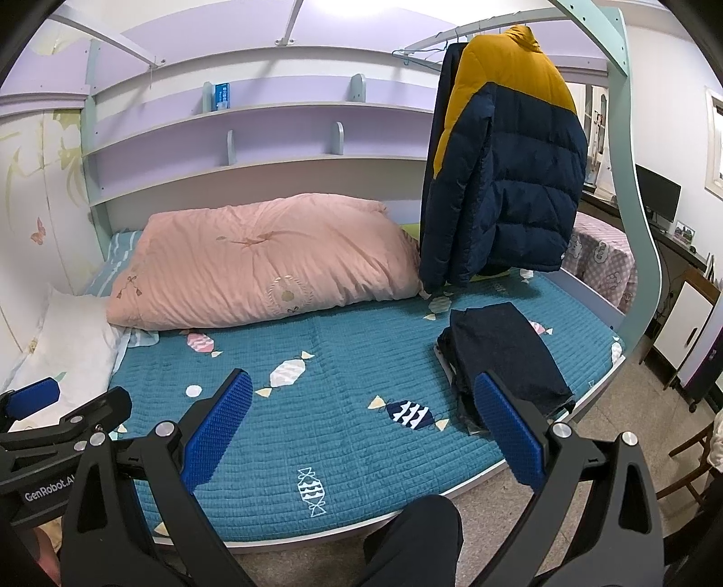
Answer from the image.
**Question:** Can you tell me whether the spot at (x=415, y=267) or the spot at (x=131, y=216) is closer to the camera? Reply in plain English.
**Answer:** Should be the spot at (x=415, y=267).

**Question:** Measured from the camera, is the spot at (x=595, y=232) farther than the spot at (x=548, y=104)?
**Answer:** Yes.

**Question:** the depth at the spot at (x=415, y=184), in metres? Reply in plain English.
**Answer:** That's 1.327 m.

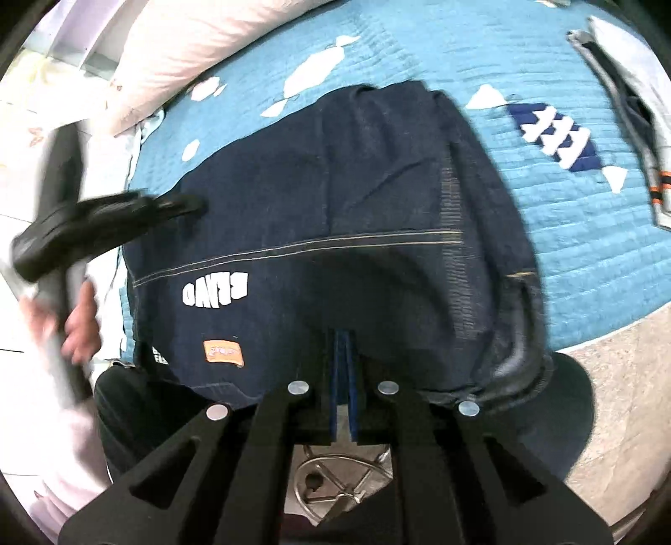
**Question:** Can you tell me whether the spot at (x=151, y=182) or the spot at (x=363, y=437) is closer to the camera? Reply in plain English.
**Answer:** Should be the spot at (x=363, y=437).

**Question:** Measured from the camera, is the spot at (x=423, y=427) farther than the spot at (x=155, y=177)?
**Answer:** No.

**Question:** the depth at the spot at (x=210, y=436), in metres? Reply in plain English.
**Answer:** That's 0.056 m.

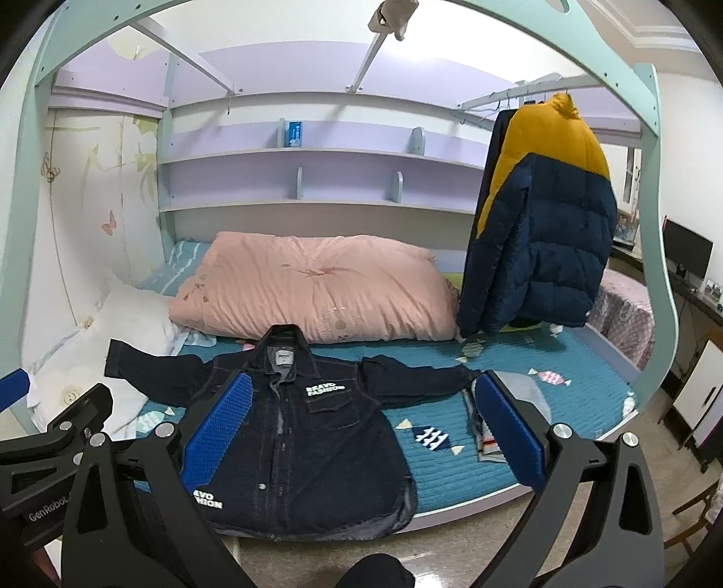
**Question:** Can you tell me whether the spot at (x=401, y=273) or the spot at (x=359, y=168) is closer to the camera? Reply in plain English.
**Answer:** Should be the spot at (x=401, y=273).

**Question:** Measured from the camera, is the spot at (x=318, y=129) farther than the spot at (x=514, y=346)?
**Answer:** Yes.

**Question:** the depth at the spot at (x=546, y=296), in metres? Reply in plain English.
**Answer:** That's 0.779 m.

